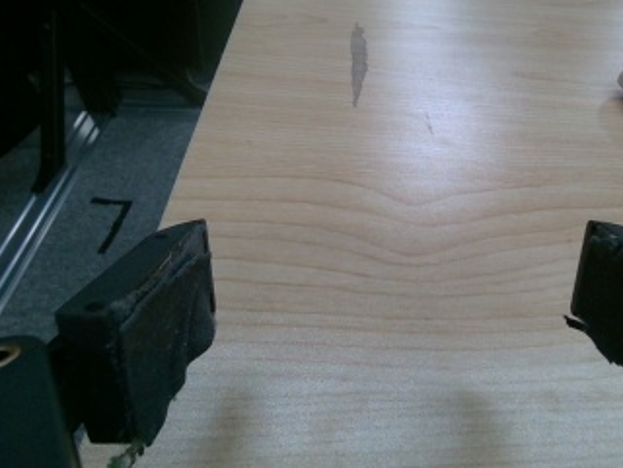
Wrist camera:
How far into the scene is the surface at column 464, row 295, counting from the camera? No need to be exact. Say it as you would aloud.
one hundred thirty-five millimetres
depth of the surface at column 361, row 422
No need to be exact. Say it as you would aloud.
one hundred ten millimetres
I'd like the distance from the camera to the surface at column 256, row 289. No need to be exact. Say it as you would aloud.
one hundred thirty-seven millimetres
What depth does the camera see the surface at column 135, row 291 at? No need to be exact. Say it as you would aloud.
sixty-nine millimetres
Need the closer of the surface at column 511, row 158 and the surface at column 174, row 106 to the camera.
the surface at column 511, row 158
Now find how far the surface at column 135, row 291 is from the surface at column 511, row 158. No need to be exact. Say it as you would aloud.
one hundred sixty-five millimetres
Tell me if the surface at column 382, row 164 is nearer to the camera than 400 millimetres.
yes
